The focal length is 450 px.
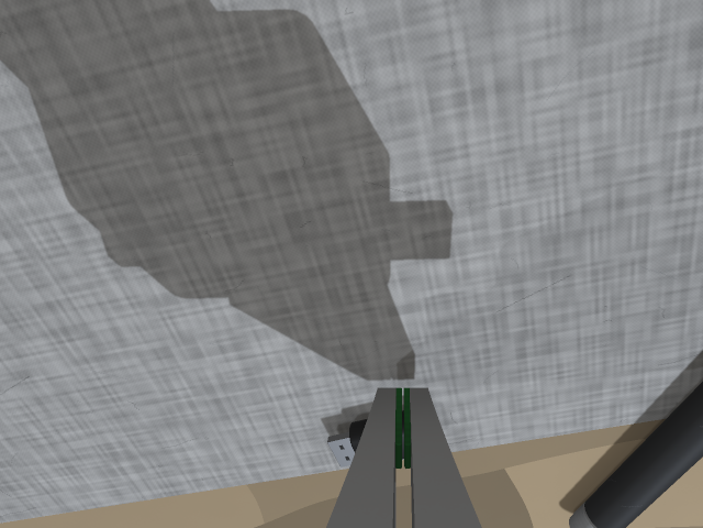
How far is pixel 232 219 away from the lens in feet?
0.441

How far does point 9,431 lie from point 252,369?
99 mm

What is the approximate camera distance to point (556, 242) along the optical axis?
129mm

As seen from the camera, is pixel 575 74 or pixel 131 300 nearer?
pixel 575 74

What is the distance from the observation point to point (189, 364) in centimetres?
16.1

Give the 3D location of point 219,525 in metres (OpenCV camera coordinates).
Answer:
(-0.057, 0.114, 0.204)

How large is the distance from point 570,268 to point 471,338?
0.039 m

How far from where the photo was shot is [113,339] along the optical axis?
0.158 meters

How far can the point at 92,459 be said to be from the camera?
187 mm

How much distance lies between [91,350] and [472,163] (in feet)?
0.454

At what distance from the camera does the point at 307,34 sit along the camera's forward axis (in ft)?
0.360

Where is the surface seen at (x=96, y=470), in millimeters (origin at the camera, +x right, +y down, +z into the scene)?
(-100, 82, 190)

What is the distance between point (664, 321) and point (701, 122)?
0.064 m

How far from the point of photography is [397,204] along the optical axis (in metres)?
0.128

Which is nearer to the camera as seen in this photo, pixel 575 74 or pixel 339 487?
pixel 575 74

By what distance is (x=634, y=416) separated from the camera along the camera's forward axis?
15.8cm

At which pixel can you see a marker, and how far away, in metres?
(698, 424), 0.142 metres
